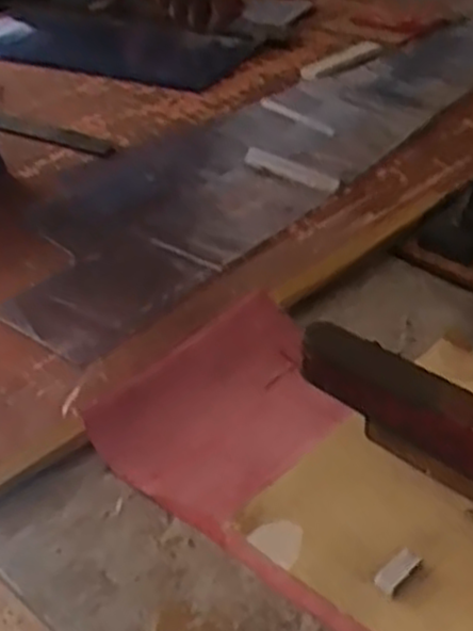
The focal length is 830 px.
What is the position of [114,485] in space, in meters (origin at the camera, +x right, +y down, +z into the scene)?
(-0.074, 0.103, 0.498)

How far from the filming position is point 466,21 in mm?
1147

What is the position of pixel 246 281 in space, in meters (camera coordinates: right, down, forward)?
(0.008, -0.025, 0.636)

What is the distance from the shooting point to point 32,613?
0.43 meters

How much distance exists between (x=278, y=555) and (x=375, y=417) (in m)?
0.10

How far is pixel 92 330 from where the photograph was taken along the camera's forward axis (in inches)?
24.42

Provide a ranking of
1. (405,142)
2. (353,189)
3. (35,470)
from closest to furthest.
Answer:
(35,470), (353,189), (405,142)

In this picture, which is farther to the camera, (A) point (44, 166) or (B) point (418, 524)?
(A) point (44, 166)

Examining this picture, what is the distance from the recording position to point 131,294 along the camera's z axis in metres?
0.63

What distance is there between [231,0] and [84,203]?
411mm

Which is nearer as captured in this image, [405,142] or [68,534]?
[68,534]

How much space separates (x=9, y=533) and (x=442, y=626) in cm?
24.7

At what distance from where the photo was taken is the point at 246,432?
1.747 ft

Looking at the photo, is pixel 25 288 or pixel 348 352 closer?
pixel 348 352

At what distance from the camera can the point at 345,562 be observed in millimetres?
445

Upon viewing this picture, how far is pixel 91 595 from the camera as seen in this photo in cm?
43.7

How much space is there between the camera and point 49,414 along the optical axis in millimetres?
537

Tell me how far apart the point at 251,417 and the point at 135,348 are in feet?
0.31

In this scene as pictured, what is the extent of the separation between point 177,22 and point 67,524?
2.602 feet

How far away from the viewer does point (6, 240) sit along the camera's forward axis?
726 mm

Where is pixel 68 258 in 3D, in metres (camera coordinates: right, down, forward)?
(-0.137, -0.045, 0.695)

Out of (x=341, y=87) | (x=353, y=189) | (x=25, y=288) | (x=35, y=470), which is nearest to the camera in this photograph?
(x=35, y=470)

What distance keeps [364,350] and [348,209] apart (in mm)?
294
